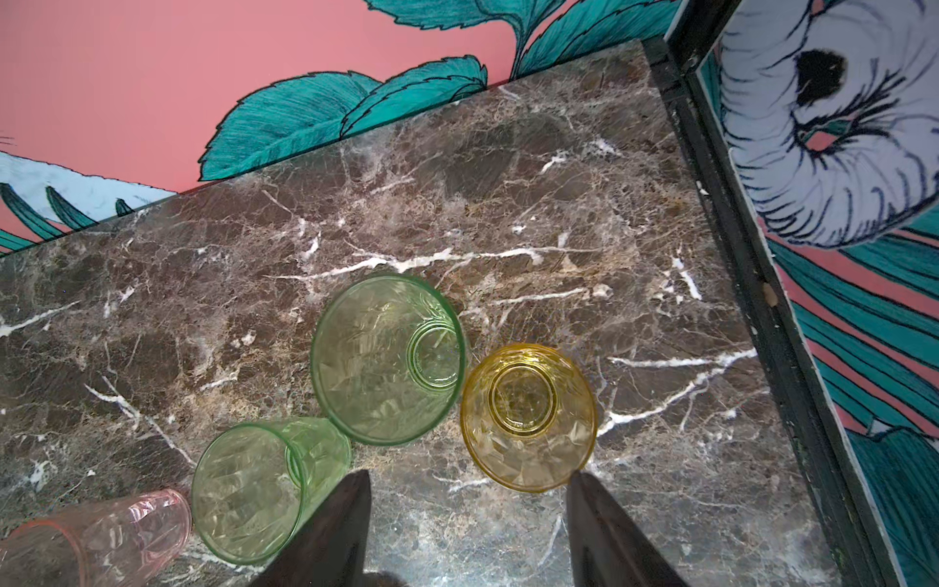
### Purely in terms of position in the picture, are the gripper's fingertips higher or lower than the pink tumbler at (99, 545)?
higher

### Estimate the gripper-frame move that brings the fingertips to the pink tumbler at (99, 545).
left by 0.267 metres / down by 0.169 metres / forward by 0.082 metres

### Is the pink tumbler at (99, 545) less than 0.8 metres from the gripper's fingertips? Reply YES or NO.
YES

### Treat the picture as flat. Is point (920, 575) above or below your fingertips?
below

